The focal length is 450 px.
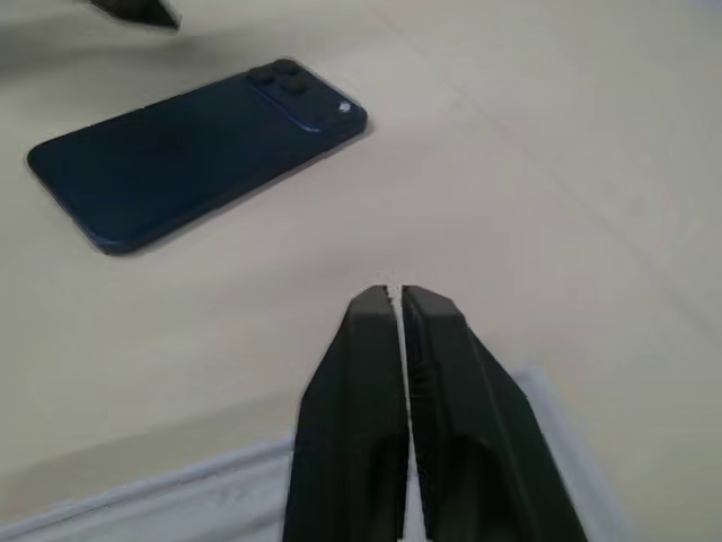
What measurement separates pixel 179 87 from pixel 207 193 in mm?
101

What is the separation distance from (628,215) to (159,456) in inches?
9.36

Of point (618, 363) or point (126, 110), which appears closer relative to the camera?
point (618, 363)

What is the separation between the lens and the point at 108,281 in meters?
0.173

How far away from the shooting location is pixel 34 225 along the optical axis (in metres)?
0.187

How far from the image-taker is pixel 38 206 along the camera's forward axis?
19.3cm

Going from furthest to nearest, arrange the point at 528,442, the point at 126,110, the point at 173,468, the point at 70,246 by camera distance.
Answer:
the point at 126,110, the point at 70,246, the point at 173,468, the point at 528,442

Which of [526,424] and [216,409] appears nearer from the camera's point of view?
[526,424]

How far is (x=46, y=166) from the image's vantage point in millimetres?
194

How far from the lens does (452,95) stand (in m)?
0.281

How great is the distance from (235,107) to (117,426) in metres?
0.165

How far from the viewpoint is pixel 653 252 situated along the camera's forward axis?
213 millimetres

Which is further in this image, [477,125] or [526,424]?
[477,125]

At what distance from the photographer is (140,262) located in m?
0.180

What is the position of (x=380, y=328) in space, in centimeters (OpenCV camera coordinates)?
(0.4, 1.0, 7.7)

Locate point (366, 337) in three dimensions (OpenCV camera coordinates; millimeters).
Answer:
(2, 11, 74)

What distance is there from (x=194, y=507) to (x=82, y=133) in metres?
0.176

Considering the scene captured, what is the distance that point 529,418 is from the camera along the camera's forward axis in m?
0.064

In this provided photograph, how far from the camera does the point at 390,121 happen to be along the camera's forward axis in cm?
25.8

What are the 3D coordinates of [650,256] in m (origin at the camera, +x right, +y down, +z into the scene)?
(0.141, -0.006, 0.211)

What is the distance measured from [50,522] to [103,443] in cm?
2.3

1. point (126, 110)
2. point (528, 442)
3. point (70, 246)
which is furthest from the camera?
point (126, 110)

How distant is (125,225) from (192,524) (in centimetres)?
11.7
